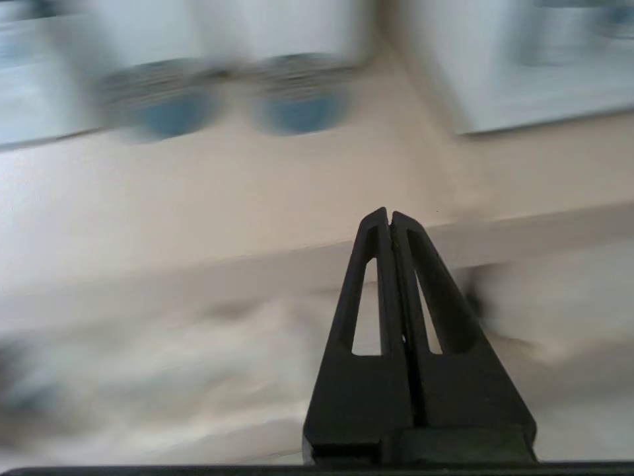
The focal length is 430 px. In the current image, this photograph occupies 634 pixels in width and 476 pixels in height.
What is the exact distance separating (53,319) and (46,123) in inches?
10.77

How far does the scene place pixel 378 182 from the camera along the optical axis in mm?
514

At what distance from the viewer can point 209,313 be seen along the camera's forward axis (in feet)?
2.513

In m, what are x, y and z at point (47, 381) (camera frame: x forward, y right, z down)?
(0.894, -0.534, 0.286)

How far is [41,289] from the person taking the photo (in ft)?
1.592

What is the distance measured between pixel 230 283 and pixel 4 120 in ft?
1.282

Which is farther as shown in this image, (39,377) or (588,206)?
(39,377)

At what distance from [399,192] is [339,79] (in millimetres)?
192

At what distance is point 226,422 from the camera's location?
859 millimetres

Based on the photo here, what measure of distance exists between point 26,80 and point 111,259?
0.909ft

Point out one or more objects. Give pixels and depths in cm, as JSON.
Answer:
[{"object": "fridge", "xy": [550, 73], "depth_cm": 52.6}]

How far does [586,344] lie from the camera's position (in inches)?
32.91

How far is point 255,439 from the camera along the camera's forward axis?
0.993 m

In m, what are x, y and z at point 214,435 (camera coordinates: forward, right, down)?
(0.882, -0.204, 0.399)

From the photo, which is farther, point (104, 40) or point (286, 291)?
point (104, 40)

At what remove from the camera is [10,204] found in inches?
22.31

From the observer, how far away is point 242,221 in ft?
1.644

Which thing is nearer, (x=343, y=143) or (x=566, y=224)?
(x=566, y=224)
